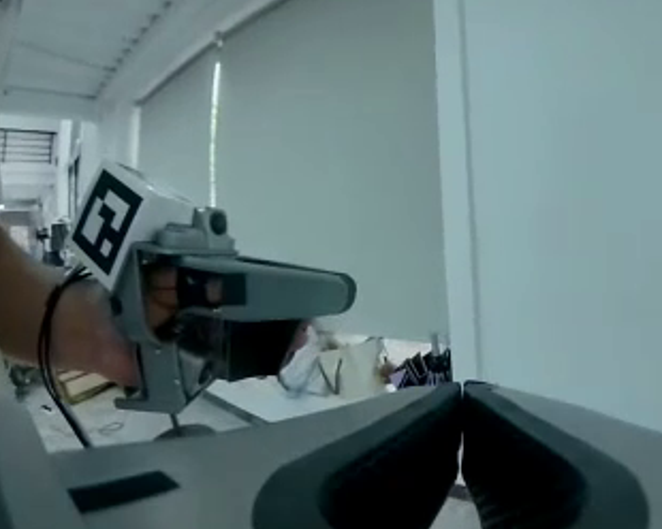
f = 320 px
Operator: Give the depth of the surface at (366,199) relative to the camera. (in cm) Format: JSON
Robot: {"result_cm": 153}
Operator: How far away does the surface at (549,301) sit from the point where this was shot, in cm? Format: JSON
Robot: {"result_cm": 89}
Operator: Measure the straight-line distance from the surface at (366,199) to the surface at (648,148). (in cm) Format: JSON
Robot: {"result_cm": 120}
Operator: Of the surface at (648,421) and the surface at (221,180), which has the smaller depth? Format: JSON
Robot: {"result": "surface at (648,421)"}
